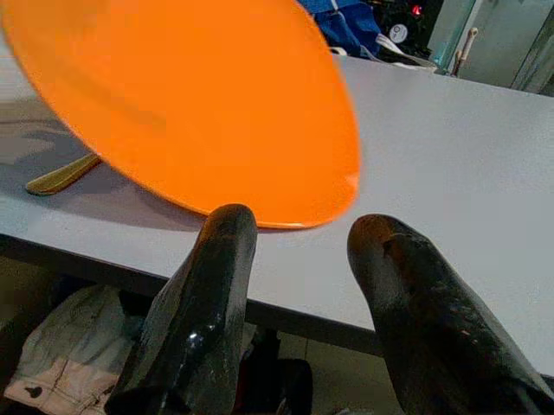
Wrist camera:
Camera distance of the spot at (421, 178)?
28.5 centimeters

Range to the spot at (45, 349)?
57.1 centimeters

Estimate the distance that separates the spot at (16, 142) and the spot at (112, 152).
12.3 centimeters

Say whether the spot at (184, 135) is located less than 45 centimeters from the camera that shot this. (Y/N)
Y

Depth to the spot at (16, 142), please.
23.6 centimeters

